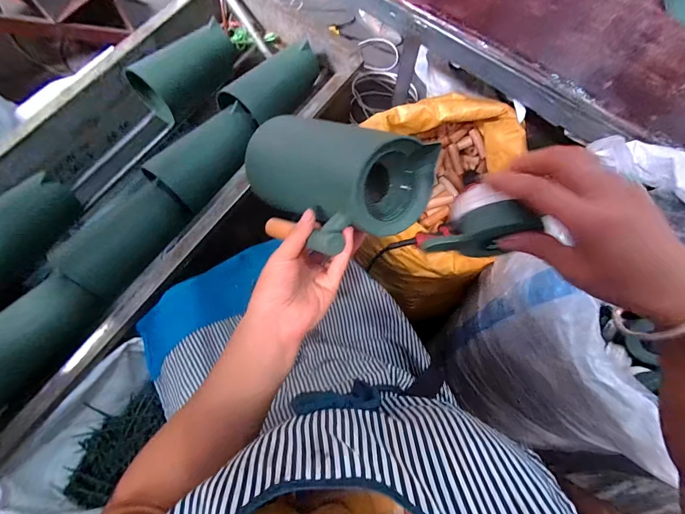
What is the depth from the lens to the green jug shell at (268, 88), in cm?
77.1
